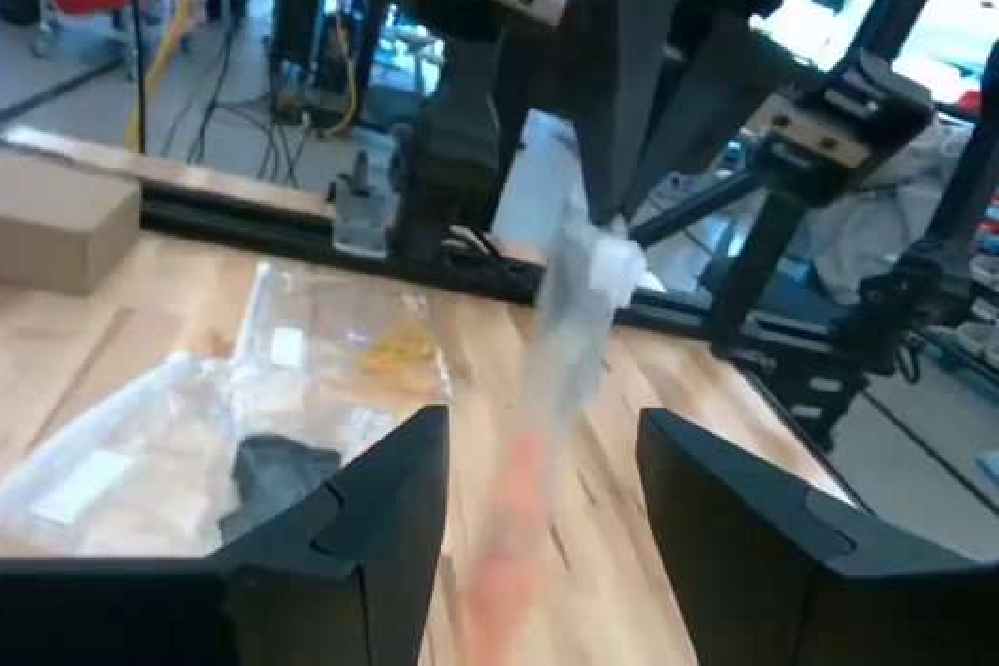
What is the lateral distance, with direction, from the gripper tips to the cardboard box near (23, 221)? In m, please.
0.32 m to the left

Estimate depth: the cardboard box. In m, please.
0.39 m

